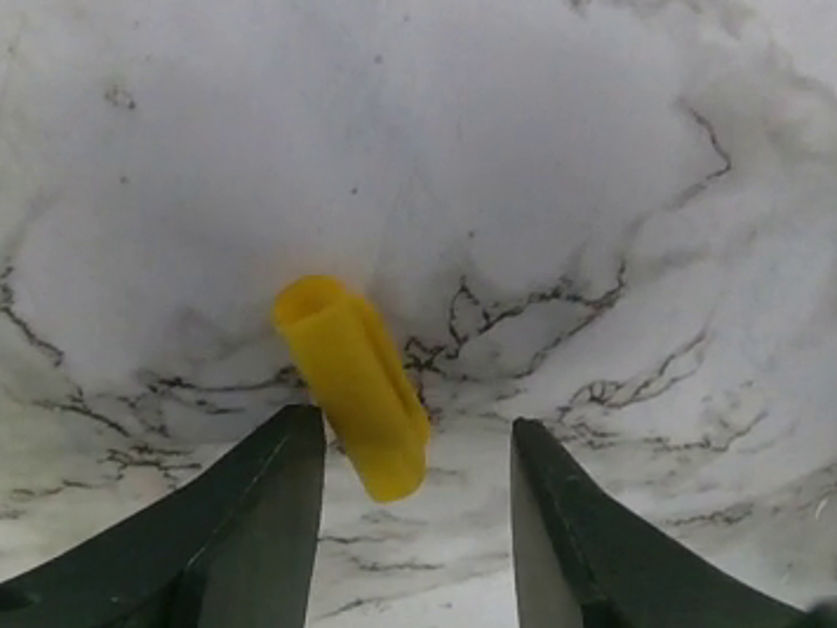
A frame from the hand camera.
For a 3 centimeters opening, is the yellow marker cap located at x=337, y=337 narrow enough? yep
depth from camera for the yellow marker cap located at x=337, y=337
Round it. 14 centimeters
